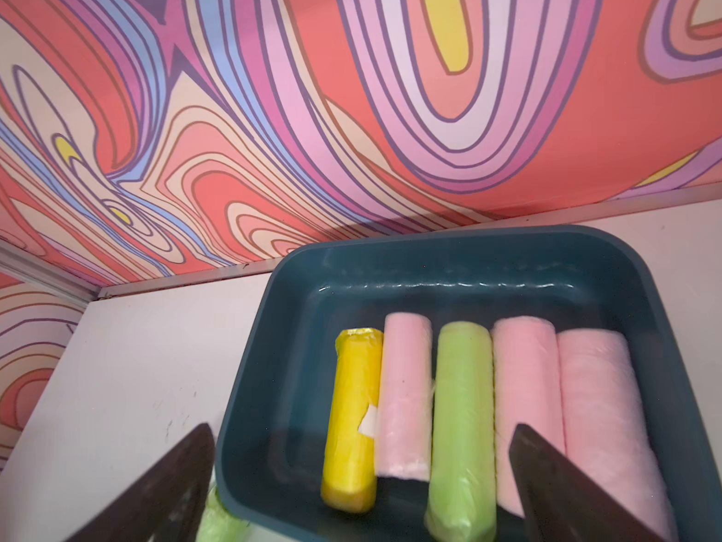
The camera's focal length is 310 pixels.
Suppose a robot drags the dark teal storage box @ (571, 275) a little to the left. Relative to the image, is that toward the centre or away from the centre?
toward the centre

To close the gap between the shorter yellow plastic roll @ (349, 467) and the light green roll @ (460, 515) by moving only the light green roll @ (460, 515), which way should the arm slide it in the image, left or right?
left

